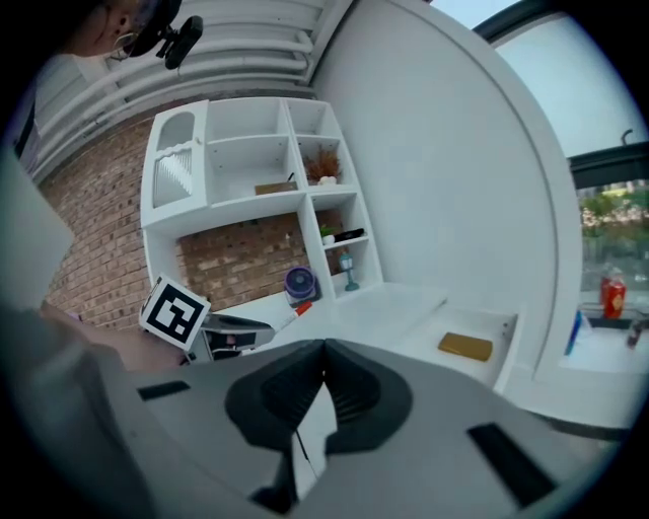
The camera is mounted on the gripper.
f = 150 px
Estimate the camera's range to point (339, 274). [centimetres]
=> Roughly 93 centimetres from the viewpoint.
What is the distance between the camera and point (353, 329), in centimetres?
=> Roughly 41 centimetres.
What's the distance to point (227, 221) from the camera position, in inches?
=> Roughly 26 inches.
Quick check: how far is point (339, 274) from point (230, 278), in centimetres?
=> I'd say 63 centimetres.
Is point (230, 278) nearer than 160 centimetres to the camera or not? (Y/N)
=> Y
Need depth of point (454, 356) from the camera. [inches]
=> Maybe 12 inches.
